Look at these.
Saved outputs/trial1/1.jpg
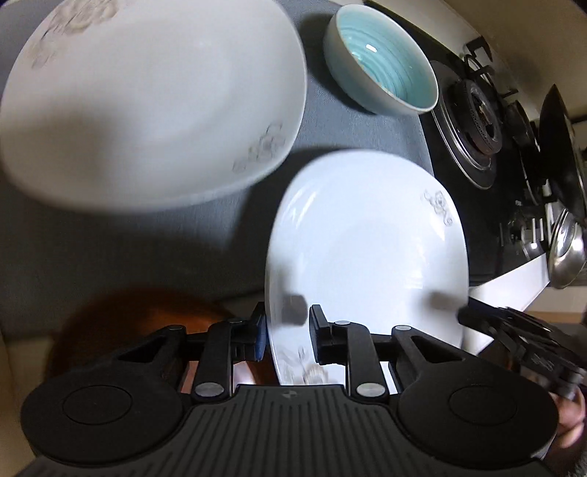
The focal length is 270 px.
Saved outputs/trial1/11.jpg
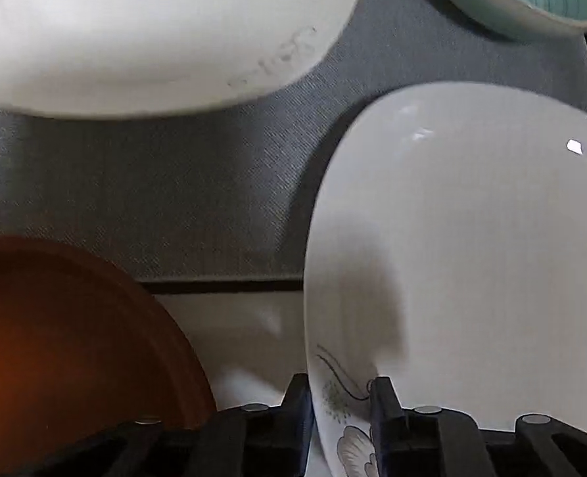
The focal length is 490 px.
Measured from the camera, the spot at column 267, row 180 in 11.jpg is 7.6 inches away.
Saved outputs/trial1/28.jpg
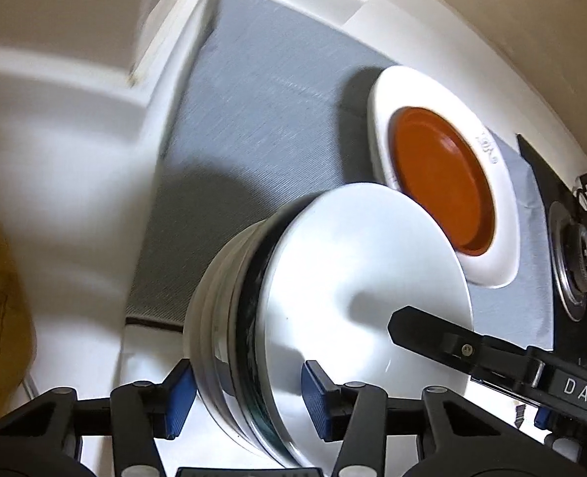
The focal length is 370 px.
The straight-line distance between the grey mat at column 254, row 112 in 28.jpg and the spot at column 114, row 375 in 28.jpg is 7.9 inches.
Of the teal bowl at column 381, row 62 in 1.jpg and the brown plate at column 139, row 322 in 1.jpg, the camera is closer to the brown plate.
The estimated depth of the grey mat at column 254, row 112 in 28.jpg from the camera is 10.2 inches.
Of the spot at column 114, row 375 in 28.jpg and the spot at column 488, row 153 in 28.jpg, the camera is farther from the spot at column 488, row 153 in 28.jpg.
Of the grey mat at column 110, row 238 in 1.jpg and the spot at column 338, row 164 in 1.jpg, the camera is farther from the spot at column 338, row 164 in 1.jpg.
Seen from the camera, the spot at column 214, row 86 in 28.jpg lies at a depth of 9.7 inches.
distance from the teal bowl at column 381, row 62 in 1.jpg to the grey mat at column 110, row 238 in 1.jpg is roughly 10.2 inches
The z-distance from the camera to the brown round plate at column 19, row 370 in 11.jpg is 6.1 inches.
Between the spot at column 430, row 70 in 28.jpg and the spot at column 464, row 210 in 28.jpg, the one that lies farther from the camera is the spot at column 430, row 70 in 28.jpg.
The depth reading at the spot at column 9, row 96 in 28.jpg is 6.7 inches.
